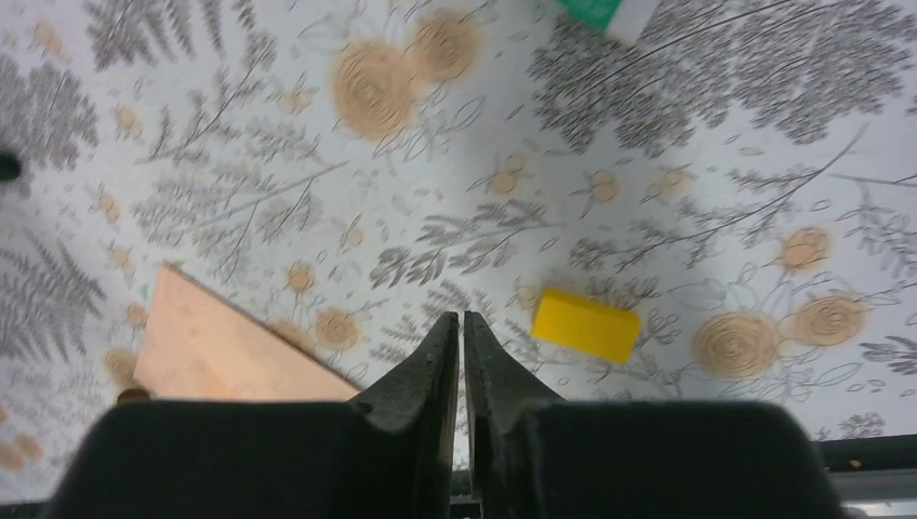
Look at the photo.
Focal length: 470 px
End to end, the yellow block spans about 5.0 cm.
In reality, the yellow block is 2.6 cm wide.
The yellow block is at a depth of 23.5 cm.
